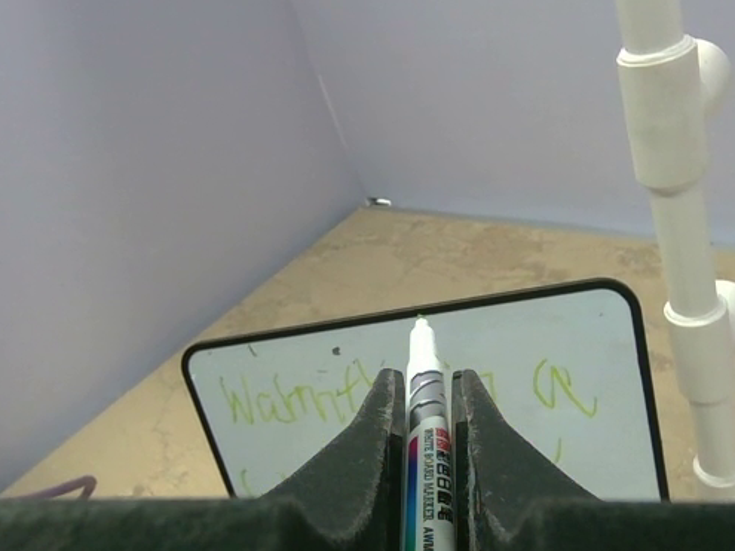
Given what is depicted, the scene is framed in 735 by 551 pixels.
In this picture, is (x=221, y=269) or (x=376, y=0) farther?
(x=221, y=269)

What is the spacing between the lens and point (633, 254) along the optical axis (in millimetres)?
708

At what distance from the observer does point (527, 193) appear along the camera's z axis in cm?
85.5

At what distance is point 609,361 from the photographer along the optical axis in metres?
0.344

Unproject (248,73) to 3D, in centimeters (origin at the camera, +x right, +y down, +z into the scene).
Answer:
(-16.2, -28.0, 93.8)

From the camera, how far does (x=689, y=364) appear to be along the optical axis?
34.5 cm

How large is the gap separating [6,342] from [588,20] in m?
0.733

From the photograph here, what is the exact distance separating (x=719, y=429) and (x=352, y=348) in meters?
0.231

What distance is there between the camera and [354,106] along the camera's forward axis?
1001mm

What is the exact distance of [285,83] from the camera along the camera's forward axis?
98.2 centimetres

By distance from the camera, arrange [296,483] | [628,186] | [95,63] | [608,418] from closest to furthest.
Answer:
[296,483] → [608,418] → [628,186] → [95,63]

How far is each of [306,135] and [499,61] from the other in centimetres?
35.3

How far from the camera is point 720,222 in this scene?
0.682 meters

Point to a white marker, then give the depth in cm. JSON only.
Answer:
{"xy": [431, 522], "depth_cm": 9.7}

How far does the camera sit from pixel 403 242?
0.926 metres

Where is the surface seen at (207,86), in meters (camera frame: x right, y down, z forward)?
(-0.209, -0.249, 0.899)

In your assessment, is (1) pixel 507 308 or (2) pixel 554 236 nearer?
(1) pixel 507 308

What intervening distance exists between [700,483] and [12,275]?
2.407 feet
